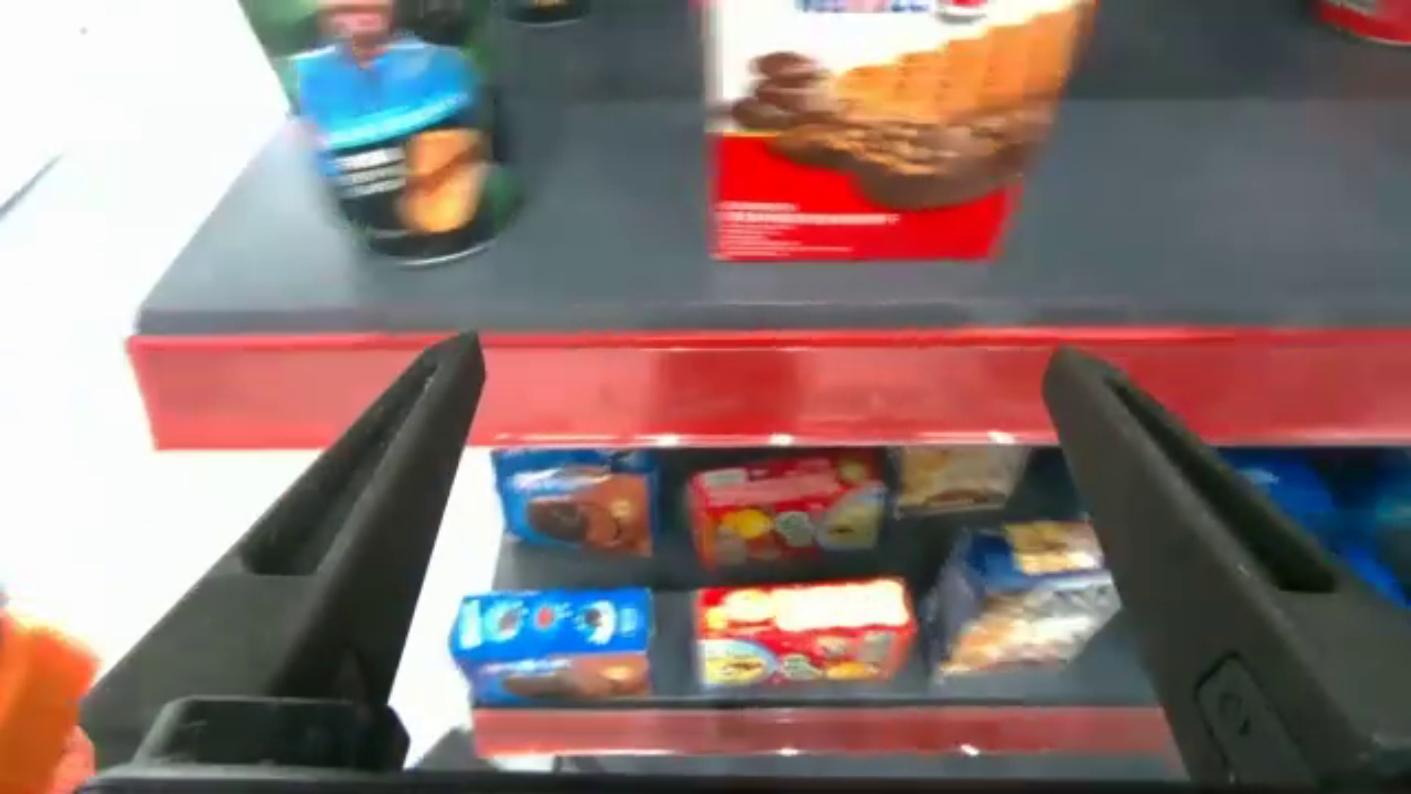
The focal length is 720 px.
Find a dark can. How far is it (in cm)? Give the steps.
Position in the image: (384, 67)
Endpoints: (310, 136), (501, 104)
Size in pixels = √((501 - 310)² + (136 - 104)²) = 194 px
Real size ≈ 5.7 cm
Distance = focal length × real size / size in pixels = 720 × 5.7 / 194 = 21.2 cm
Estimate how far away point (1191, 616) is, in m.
0.086
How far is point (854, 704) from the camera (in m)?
0.505
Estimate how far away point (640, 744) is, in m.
0.523
